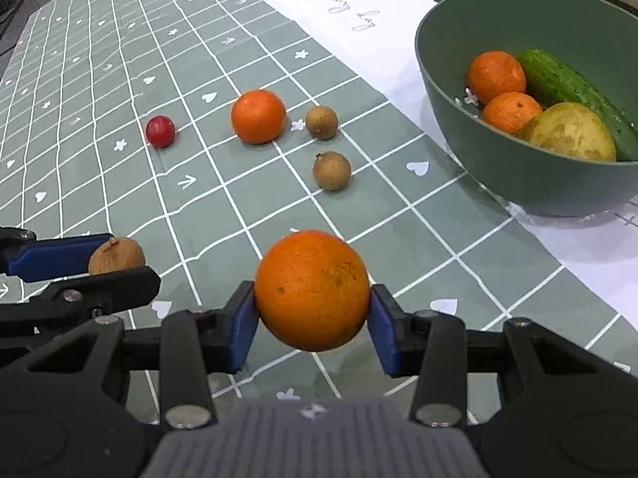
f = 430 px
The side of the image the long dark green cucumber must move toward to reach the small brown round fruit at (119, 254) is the left.
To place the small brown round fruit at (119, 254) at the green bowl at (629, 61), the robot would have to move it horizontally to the right in the image.
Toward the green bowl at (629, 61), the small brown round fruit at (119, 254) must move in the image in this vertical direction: up.
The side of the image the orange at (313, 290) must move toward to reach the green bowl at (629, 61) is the right.
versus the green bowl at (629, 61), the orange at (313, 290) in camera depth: closer
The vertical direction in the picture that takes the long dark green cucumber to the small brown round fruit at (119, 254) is down.
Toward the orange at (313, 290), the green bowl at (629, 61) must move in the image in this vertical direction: down.
